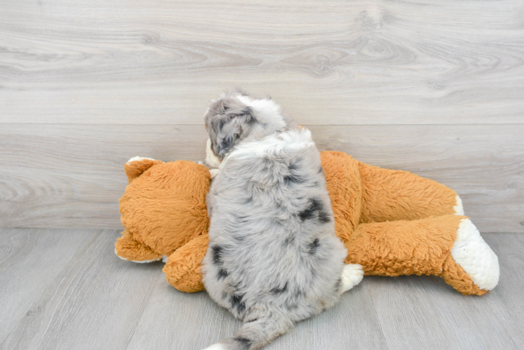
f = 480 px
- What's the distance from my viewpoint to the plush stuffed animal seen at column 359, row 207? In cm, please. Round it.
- 65 centimetres
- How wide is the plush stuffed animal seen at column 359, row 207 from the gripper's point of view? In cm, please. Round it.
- 15 centimetres
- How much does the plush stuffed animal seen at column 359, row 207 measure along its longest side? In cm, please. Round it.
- 47 centimetres
